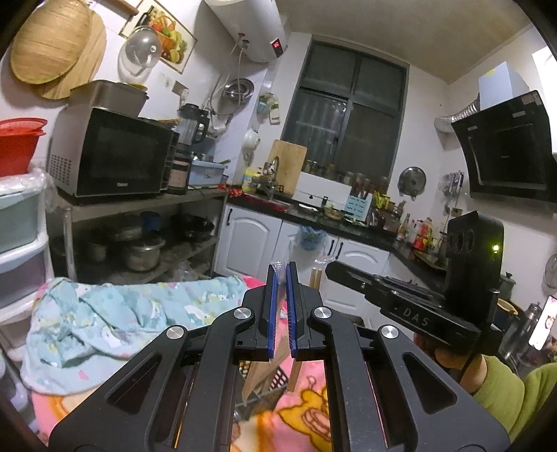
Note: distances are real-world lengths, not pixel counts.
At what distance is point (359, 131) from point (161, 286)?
81.84 inches

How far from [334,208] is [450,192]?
1135 mm

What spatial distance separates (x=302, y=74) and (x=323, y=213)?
4.777ft

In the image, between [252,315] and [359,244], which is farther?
[359,244]

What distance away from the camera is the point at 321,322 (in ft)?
0.239

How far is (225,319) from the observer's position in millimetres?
74

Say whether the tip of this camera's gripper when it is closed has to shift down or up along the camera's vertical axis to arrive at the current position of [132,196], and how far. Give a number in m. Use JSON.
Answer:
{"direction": "up", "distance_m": 0.123}

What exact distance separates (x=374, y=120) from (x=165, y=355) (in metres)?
2.321

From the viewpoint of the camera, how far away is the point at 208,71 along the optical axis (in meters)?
1.241

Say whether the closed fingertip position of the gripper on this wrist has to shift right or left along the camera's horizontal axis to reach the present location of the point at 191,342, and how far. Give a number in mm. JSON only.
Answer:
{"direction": "left", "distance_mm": 31}

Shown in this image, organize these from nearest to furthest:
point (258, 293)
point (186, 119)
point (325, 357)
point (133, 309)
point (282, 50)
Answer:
point (325, 357), point (258, 293), point (133, 309), point (186, 119), point (282, 50)

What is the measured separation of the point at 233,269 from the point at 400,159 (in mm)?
1795

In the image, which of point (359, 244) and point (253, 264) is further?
point (253, 264)

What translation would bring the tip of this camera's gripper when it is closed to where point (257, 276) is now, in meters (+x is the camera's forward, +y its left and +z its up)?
(1.457, 0.157, -0.385)

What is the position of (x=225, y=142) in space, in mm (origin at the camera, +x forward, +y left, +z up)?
(1699, 443, 668)

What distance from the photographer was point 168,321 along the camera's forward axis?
415 millimetres

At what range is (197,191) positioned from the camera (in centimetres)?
115.1

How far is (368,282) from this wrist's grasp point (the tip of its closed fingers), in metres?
0.083

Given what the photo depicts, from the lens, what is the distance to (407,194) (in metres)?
1.779

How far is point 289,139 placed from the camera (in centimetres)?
204.8

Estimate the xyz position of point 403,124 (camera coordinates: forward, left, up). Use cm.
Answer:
(169.4, -123.7, 95.4)

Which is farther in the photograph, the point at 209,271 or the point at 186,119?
the point at 209,271

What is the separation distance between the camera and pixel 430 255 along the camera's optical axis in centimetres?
120.2

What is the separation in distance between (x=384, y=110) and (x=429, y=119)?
50.2cm

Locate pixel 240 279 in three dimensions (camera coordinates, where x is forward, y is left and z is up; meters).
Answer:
(0.763, 0.140, -0.211)

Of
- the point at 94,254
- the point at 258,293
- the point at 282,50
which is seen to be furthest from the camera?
the point at 282,50

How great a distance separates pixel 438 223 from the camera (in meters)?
1.561
